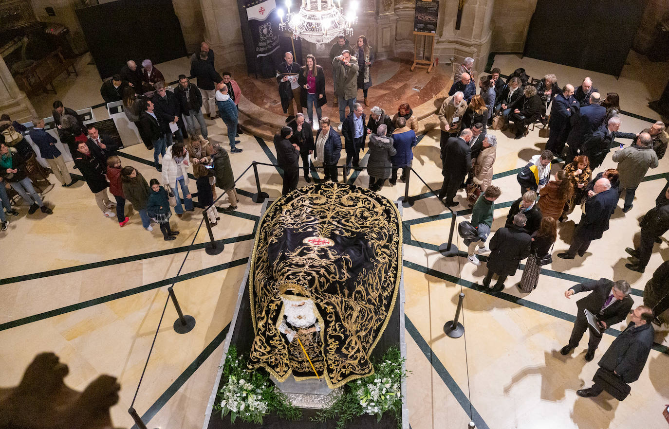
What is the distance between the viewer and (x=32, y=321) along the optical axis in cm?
597

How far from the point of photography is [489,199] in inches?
222

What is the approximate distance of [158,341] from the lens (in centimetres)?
560

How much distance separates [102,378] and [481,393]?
13.9 ft

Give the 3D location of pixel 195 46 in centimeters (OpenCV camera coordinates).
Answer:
(-371, -448, 1238)

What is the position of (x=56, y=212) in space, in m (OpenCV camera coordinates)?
(-4.60, -0.03, 7.67)

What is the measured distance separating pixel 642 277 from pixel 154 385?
246 inches

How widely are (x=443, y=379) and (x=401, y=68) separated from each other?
7955 mm

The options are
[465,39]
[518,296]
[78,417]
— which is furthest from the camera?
[465,39]

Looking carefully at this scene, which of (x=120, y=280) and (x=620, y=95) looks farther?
(x=620, y=95)

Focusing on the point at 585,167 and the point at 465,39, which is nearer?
the point at 585,167

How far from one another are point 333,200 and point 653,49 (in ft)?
31.9

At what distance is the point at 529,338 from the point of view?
5.44 meters

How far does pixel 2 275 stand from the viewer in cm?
661

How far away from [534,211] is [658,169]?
3.99 metres

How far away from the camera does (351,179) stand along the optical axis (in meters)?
8.05

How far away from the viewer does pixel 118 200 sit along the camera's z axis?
699 cm

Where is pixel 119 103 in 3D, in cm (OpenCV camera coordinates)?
(-401, -206, 862)

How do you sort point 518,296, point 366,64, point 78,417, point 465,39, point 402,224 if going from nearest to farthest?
point 78,417 < point 518,296 < point 402,224 < point 366,64 < point 465,39

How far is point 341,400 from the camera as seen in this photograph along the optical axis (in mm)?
4664

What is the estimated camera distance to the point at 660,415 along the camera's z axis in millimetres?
4711

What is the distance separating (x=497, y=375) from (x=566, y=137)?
466 centimetres
